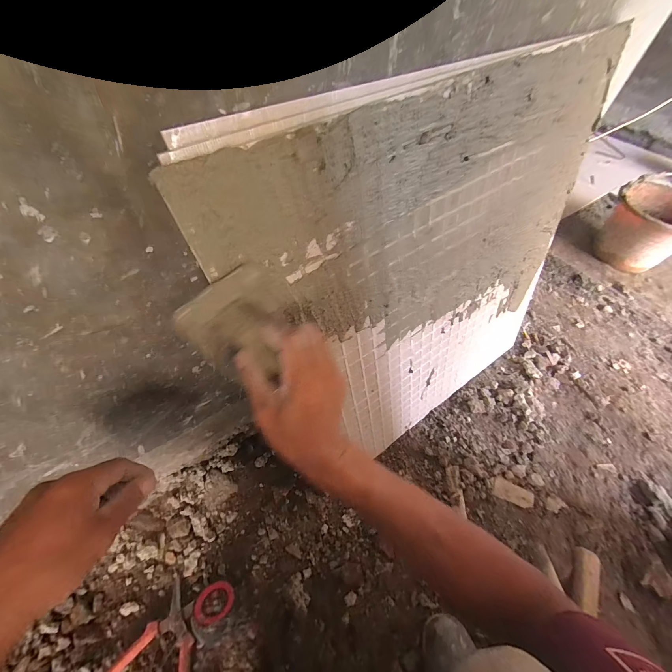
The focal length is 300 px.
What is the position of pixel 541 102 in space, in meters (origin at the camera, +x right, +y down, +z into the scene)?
(0.242, -0.276, 0.351)

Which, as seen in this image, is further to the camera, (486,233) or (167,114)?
(486,233)

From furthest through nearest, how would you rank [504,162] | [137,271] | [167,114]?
[504,162]
[137,271]
[167,114]

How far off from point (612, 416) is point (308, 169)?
857 millimetres

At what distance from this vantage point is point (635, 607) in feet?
1.67

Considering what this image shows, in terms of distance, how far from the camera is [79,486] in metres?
0.23

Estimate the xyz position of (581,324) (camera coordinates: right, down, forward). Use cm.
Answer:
(71.6, -3.4, 86.6)

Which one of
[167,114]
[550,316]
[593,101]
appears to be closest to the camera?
[167,114]

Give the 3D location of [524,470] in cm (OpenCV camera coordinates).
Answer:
(39.3, 27.9, 61.9)

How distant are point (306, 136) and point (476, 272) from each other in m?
0.35

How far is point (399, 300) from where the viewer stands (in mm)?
395

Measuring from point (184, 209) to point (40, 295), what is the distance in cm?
12.6

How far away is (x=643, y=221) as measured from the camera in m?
0.98

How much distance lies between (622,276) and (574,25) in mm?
1052

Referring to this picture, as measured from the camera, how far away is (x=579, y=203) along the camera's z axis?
4.418 feet

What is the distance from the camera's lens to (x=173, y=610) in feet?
1.60

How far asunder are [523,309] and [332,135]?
66.5 centimetres

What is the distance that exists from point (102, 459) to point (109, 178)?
350 mm

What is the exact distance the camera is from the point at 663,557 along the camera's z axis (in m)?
0.55

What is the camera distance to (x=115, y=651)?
1.532 feet

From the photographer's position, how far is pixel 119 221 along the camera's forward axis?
21.2 centimetres

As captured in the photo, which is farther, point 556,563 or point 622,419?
point 622,419

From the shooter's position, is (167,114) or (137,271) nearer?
(167,114)
